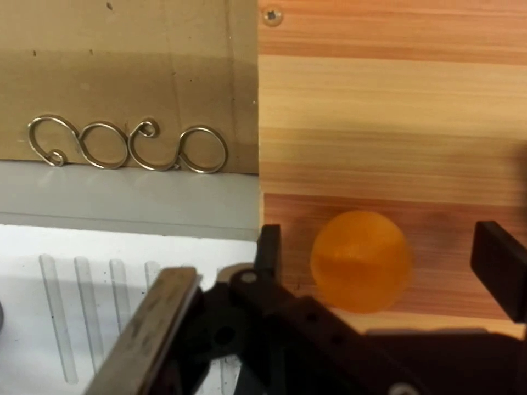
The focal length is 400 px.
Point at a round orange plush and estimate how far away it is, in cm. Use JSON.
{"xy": [362, 261], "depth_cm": 19.1}
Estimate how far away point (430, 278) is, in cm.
21.8
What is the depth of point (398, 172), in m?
0.199
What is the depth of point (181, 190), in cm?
26.9
